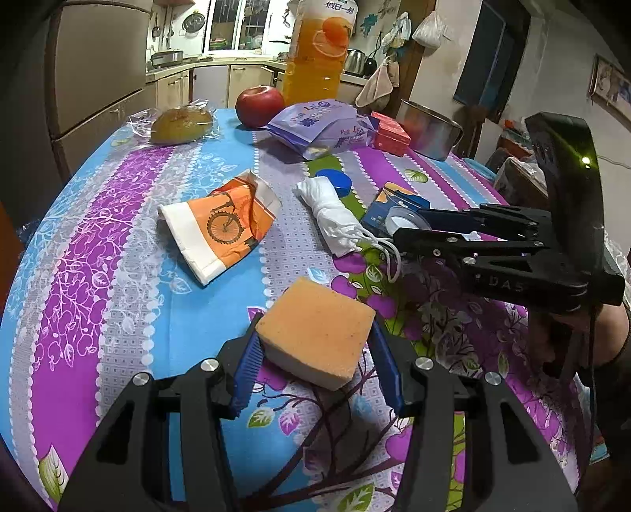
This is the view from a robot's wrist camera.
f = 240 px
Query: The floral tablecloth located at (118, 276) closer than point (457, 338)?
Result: Yes
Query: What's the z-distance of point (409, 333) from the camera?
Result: 5.7 inches
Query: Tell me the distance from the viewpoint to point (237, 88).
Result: 78.1 inches
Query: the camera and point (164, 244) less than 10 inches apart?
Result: Yes
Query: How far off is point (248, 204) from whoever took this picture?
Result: 6.4 inches
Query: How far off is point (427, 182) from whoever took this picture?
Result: 12.2 inches
